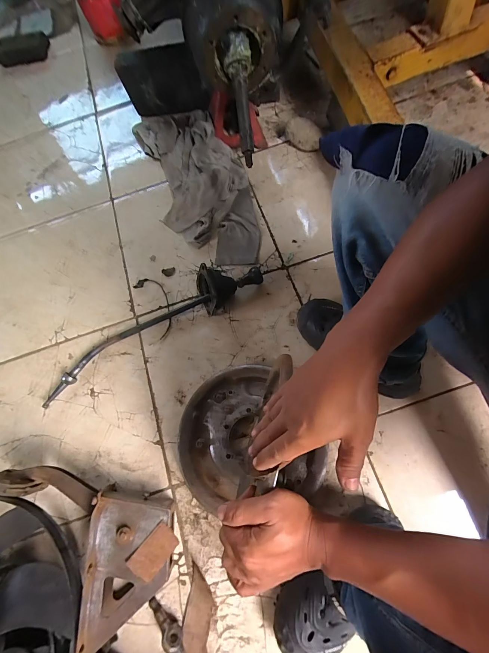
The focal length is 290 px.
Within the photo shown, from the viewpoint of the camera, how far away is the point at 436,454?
0.568 meters

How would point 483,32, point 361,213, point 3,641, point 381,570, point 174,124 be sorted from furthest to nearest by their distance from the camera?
point 174,124
point 483,32
point 3,641
point 361,213
point 381,570

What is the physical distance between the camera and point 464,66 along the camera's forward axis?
29.25 inches

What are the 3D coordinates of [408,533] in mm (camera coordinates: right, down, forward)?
(148, 186, 261)

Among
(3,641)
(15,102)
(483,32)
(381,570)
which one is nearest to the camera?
(381,570)

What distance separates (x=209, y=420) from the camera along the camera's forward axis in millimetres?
616

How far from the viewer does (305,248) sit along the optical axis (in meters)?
0.744

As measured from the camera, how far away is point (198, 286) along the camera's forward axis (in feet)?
2.399

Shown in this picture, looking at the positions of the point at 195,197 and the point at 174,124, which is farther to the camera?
the point at 174,124

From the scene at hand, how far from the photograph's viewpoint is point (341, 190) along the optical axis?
337 mm

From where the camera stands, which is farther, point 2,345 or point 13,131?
point 13,131

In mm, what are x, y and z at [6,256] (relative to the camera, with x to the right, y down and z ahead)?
(-651, -190, 793)

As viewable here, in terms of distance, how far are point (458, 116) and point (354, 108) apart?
31.6 cm

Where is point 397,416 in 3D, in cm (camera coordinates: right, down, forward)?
(31.7, 18.5, 60.0)

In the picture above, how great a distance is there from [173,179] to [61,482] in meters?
0.781

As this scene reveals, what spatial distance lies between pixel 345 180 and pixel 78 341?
2.218ft

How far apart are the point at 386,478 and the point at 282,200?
706 mm

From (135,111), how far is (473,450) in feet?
4.068

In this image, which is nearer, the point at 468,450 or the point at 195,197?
the point at 468,450

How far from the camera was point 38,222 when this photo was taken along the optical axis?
0.838m

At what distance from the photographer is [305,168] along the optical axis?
2.670ft

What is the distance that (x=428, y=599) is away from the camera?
0.724 ft

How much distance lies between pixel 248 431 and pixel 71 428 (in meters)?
0.397
